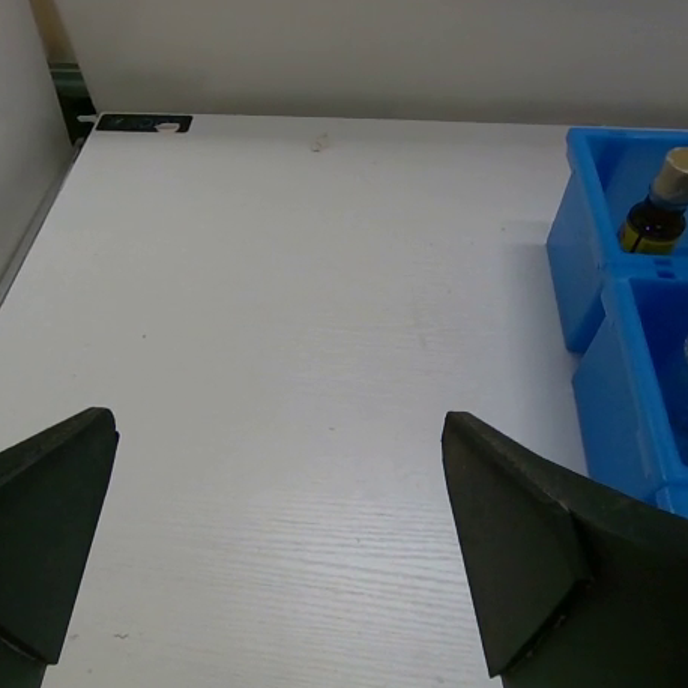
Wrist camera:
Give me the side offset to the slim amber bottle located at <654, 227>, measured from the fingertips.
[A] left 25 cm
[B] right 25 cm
[B]
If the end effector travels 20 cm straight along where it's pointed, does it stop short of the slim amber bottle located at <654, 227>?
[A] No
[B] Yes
[B]
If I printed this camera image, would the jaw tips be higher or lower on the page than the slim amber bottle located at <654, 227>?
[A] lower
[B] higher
[A]
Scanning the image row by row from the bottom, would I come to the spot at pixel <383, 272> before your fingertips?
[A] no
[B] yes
[A]
